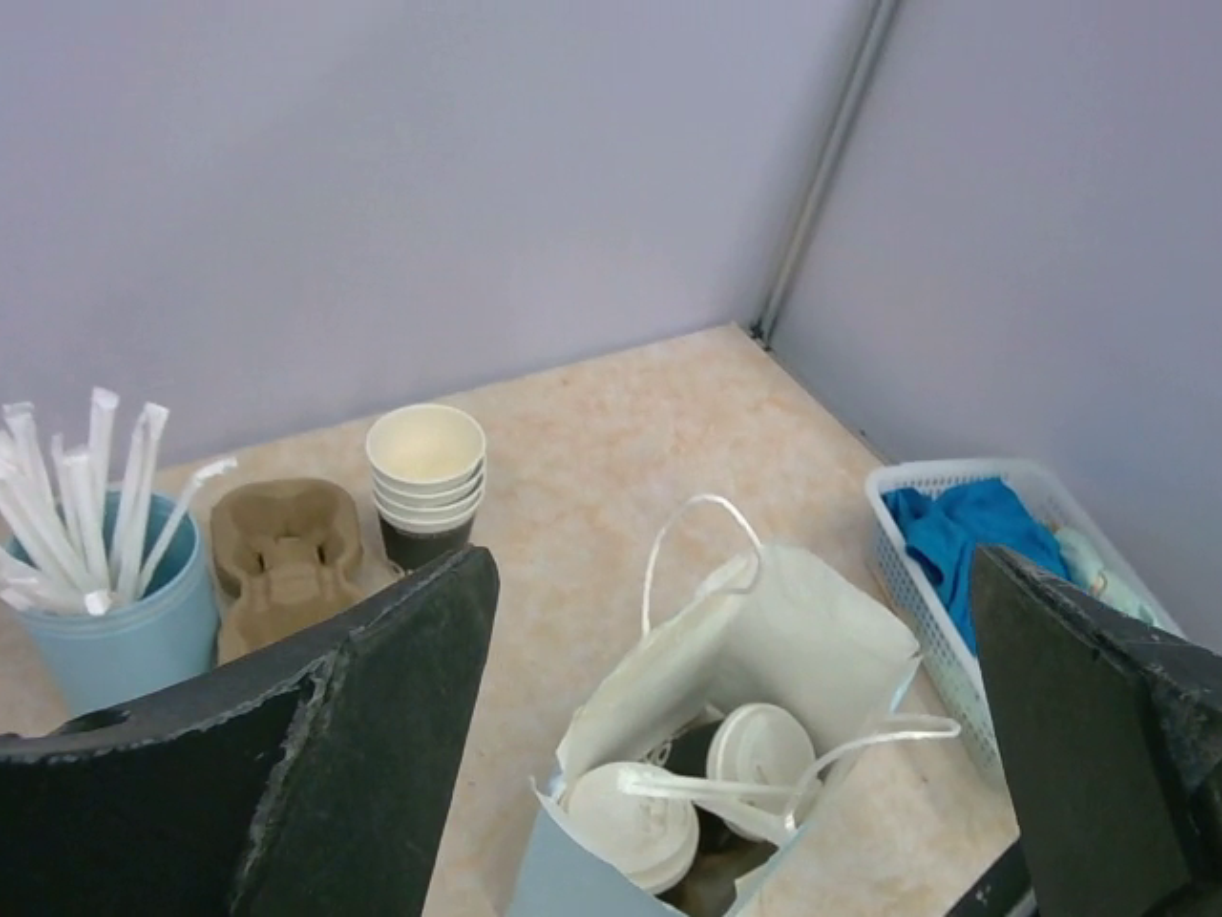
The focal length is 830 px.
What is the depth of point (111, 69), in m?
0.541
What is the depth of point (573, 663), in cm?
73.1
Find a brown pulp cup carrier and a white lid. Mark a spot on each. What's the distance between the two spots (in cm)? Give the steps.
Brown pulp cup carrier: at (285, 530), depth ≈ 70.0 cm
White lid: at (634, 830), depth ≈ 50.6 cm
Offset across the image ≈ 36.2 cm
Depth offset = 70.0 - 50.6 = 19.4 cm
Total distance = sqrt(offset across the image^2 + depth offset^2) = sqrt(36.2^2 + 19.4^2) = 41.1 cm
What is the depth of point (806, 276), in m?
1.156
